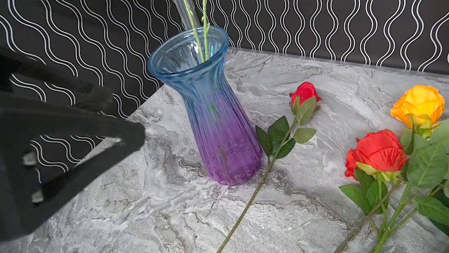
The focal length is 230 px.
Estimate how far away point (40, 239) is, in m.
0.435
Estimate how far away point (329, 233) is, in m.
0.324
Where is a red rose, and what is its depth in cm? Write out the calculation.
Position in the image: (378, 154)
Edge pixels: (371, 132), (377, 170)
Size in pixels = √((377 - 371)² + (170 - 132)²) = 38 px
True size ≈ 5.1 cm
Distance from the camera = focal length · true size / size in pixels = 230 · 5.1 / 38 = 30.9 cm
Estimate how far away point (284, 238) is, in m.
0.335
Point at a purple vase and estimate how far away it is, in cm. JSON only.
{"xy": [227, 142], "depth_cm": 33.8}
